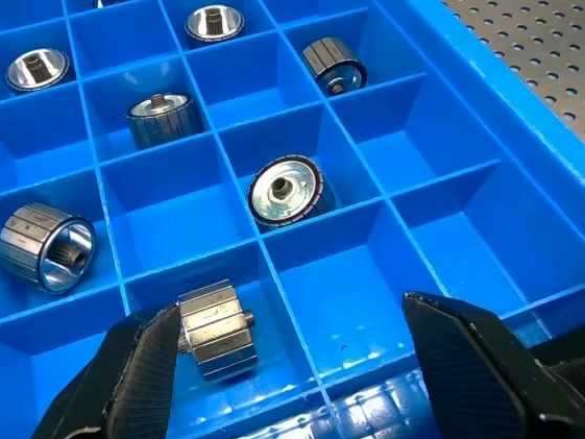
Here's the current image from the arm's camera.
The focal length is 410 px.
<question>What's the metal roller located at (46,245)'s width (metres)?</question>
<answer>Maybe 0.035 m.</answer>
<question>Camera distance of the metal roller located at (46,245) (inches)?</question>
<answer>Somewhere near 6.1 in.</answer>
